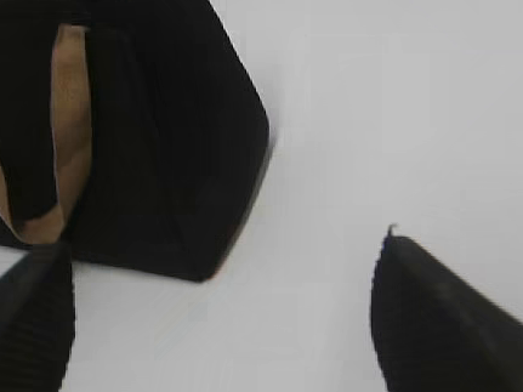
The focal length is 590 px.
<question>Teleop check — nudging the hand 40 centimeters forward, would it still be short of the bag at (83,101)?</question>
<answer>Nope.</answer>
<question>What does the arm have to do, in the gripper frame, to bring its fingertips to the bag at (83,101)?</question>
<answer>Left by 8.0 centimeters, down by 4.1 centimeters and forward by 24.3 centimeters.</answer>
